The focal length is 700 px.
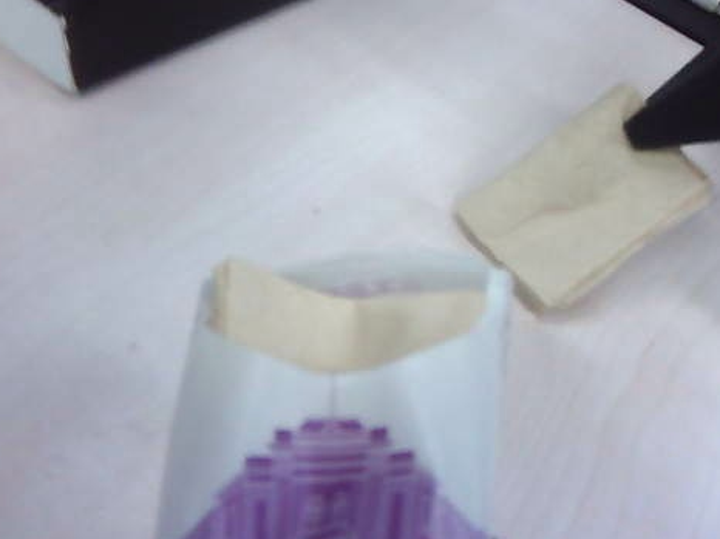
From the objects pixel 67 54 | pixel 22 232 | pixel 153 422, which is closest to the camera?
pixel 153 422

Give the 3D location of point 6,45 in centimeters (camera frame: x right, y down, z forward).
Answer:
(-11.4, -7.3, 23.6)

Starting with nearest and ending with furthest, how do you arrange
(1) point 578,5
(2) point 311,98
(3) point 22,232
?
(3) point 22,232, (2) point 311,98, (1) point 578,5

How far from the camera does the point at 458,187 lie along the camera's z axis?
250mm

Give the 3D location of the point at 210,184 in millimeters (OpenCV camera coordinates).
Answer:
(-46, -27, 222)

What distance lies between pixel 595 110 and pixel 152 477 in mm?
177

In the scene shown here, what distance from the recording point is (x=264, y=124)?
9.67 inches

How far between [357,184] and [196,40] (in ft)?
0.274

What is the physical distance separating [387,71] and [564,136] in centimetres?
8.4

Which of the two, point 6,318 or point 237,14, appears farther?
point 237,14

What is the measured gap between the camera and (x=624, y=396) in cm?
21.0

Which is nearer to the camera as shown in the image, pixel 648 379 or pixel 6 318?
pixel 6 318

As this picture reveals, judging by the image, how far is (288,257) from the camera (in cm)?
21.2

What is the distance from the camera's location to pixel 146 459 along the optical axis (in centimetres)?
16.5

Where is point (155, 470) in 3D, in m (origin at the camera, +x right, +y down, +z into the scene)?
(-0.046, 0.046, 0.164)

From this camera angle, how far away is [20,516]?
0.498 ft

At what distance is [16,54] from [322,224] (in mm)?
115

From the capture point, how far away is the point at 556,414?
0.654ft

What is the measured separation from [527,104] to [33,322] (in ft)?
0.683

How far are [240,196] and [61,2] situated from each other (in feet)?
0.253

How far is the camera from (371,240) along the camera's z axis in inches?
8.84

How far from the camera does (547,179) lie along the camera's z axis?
235mm

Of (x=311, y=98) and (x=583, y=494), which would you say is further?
(x=311, y=98)
